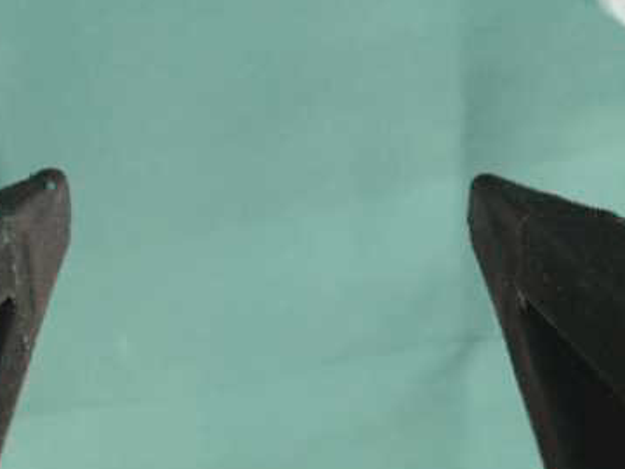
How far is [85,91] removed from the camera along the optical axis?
386 mm

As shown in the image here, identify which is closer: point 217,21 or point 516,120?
point 217,21

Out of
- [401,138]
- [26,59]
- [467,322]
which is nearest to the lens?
[26,59]

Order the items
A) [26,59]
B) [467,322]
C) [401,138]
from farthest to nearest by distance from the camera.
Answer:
[467,322]
[401,138]
[26,59]

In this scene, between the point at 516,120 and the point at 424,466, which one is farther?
the point at 424,466

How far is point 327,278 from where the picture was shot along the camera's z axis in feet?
1.451

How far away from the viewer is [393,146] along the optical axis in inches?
16.58

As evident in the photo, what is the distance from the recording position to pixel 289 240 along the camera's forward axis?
0.430 meters

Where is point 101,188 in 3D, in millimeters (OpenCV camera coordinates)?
(-78, -17, 404)

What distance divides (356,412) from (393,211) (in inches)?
3.74

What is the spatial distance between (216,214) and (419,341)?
10.6cm

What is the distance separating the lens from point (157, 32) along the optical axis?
1.251 feet

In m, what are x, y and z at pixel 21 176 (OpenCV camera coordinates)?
(-0.105, -0.021, 0.396)

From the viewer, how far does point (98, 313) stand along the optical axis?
1.406ft

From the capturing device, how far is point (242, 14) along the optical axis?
1.264 ft

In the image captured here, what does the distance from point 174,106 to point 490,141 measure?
12.4 cm

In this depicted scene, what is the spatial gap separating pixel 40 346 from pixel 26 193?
296 millimetres

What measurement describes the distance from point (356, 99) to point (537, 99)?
0.234ft

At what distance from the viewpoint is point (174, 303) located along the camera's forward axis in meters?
0.433

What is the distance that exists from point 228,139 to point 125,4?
6.4 centimetres

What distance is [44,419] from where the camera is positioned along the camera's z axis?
1.463ft

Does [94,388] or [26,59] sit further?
[94,388]

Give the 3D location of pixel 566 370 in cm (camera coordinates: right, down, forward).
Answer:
(3.1, 1.7, 13.9)
